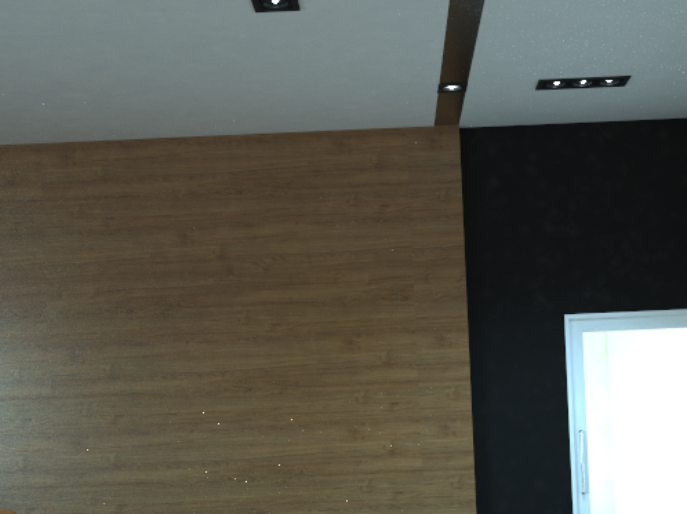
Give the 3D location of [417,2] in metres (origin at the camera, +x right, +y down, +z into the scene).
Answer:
(0.42, -1.42, 7.09)

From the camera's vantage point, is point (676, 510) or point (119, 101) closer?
point (119, 101)

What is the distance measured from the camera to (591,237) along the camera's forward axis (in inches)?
390

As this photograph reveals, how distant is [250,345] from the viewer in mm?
9821

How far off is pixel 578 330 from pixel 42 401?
435 cm

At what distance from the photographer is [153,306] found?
990 cm

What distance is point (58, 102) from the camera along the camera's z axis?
893 centimetres

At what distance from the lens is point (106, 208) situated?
1002cm

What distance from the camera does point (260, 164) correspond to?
1001 cm

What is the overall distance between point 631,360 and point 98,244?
14.4 ft

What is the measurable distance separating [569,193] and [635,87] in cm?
122

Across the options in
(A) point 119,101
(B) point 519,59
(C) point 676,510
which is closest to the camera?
(B) point 519,59

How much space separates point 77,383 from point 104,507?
1016 millimetres

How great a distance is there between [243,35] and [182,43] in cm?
40

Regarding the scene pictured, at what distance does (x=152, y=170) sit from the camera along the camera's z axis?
10042 mm

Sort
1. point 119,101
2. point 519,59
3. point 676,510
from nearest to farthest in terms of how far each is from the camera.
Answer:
point 519,59
point 119,101
point 676,510

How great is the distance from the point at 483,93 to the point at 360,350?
2241mm

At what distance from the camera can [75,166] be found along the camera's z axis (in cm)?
1007

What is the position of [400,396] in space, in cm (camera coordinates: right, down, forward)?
(46, 111, 972)

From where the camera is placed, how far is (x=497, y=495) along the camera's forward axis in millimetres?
9673

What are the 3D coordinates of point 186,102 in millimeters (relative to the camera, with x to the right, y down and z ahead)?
(-1116, -1090, 9038)

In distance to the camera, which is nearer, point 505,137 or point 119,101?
point 119,101
